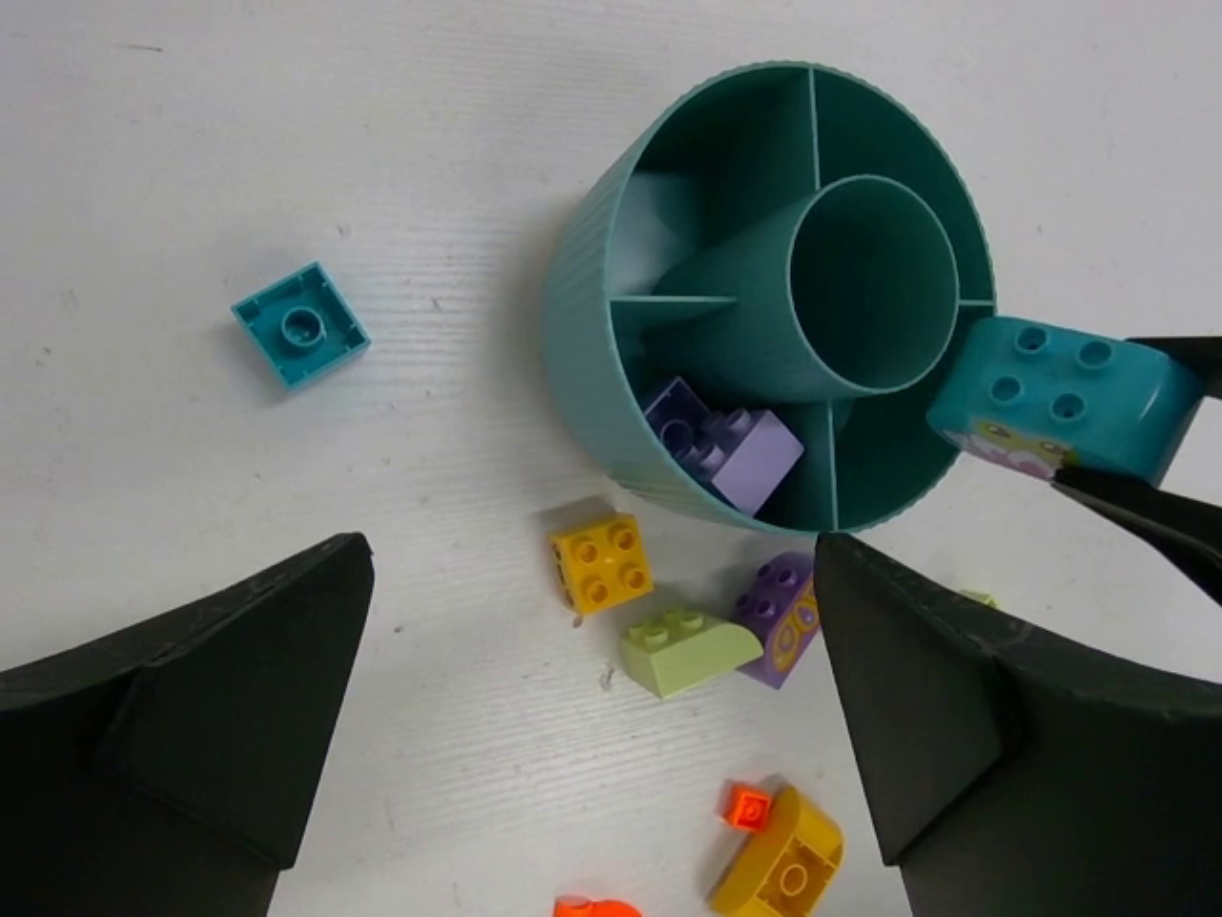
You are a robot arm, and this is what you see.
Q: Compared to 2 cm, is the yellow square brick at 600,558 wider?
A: yes
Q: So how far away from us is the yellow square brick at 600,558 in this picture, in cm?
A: 28.7
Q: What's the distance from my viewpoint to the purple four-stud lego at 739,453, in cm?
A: 23.6
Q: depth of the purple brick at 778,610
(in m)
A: 0.307
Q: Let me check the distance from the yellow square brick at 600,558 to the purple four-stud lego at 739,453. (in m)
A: 0.078
